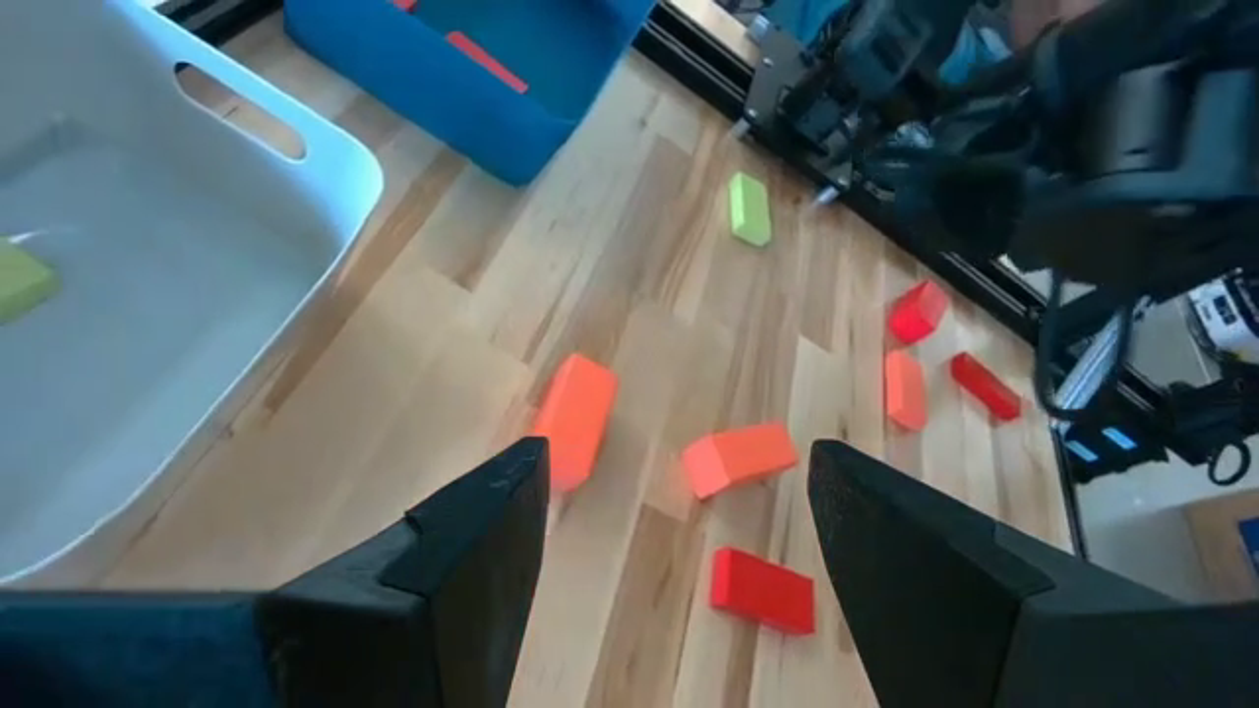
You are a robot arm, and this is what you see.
Query: Does `assert z(the yellow-green cube at (750, 197)) <= z(the orange block at (732, 459))` pass, with z the distance along the camera's optical axis?
Result: no
Query: If the image is covered over from the top downward, is the orange block at (732, 459) hidden before the yellow-green cube at (750, 197)?
Result: no
Query: A horizontal line sweeps up the photo from the bottom edge. Which of the orange block at (732, 459) or the red block at (762, 590) does it touch first?
Result: the red block
Query: Imagine walking toward the camera from a point far beyond both objects along its line of sight. Which would you reach first, the yellow-green cube at (750, 197) or the red block at (762, 590)?
Result: the yellow-green cube
